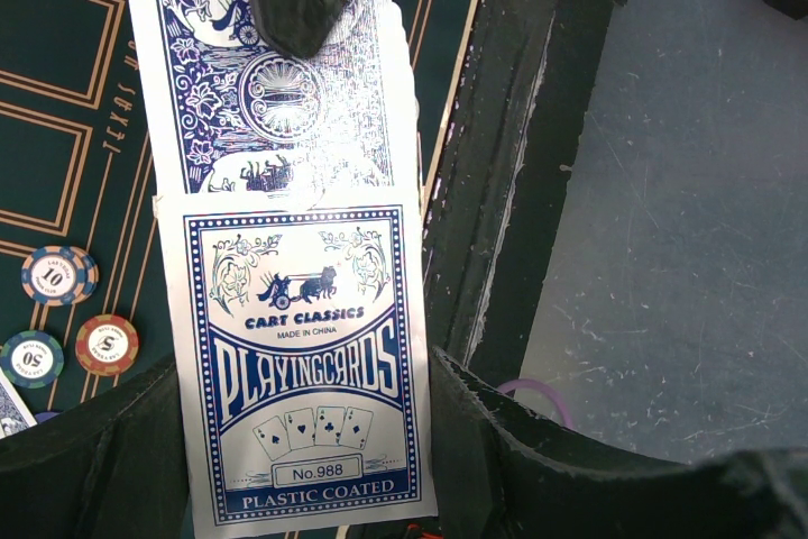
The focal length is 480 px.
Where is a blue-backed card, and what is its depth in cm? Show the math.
Position in the image: (274, 124)
Edge pixels: (145, 97), (413, 94)
Size in the image = √((413 - 145)² + (97 - 94)²) = 268 px
True size ≈ 6.4 cm
Distance = focal length · true size / size in the image = 480 · 6.4 / 268 = 11.5 cm
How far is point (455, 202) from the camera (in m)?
0.388
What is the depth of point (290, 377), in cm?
11.6
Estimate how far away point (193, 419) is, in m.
0.115
